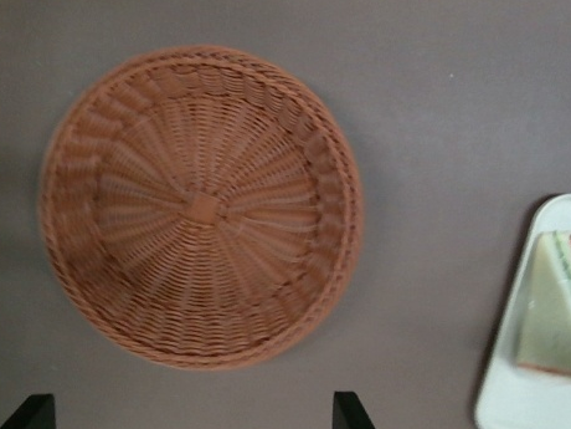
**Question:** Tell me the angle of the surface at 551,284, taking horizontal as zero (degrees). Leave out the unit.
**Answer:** 12

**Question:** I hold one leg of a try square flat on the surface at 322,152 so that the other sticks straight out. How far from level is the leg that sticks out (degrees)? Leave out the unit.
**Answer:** 26

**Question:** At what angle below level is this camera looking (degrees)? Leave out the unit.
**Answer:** 82

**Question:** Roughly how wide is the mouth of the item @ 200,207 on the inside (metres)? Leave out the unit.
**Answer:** 0.275

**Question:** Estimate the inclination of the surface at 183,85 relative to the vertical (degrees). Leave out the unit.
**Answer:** 30

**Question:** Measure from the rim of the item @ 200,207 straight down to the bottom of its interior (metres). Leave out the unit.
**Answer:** 0.047

